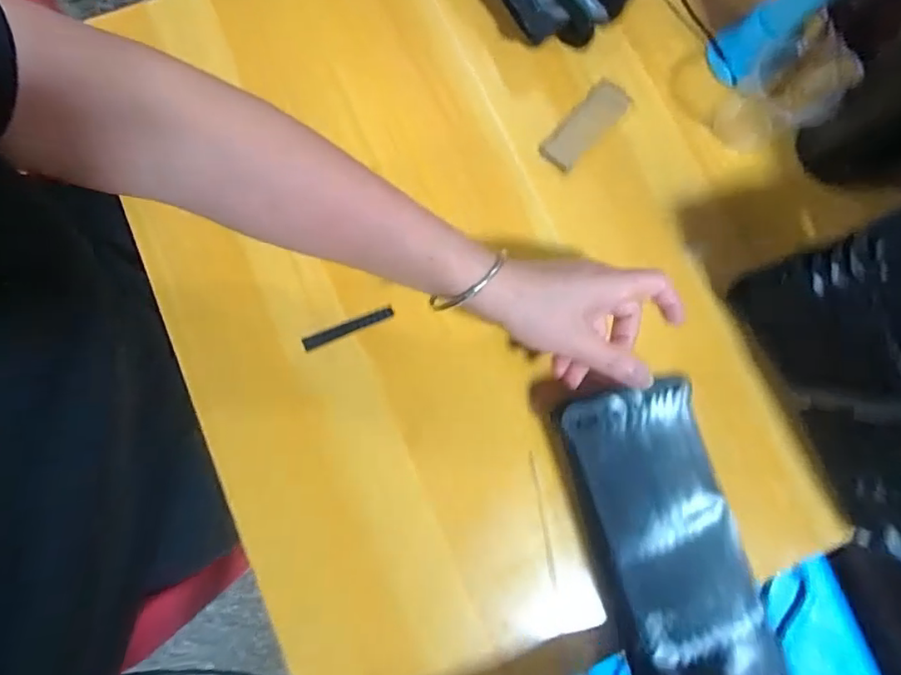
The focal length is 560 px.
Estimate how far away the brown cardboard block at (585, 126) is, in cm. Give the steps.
Opposite edges: (621, 87), (548, 162)
Actual size ≈ 8.3 cm
Apparent size = √((621 - 548)² + (162 - 87)²) = 105 px
Distance from the camera = focal length · actual size / apparent size = 560 · 8.3 / 105 = 44.3 cm
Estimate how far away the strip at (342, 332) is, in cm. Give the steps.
Opposite edges: (302, 347), (393, 309)
Actual size ≈ 7.2 cm
Apparent size = √((393 - 302)² + (347 - 309)²) = 99 px
Distance from the camera = focal length · actual size / apparent size = 560 · 7.2 / 99 = 40.7 cm
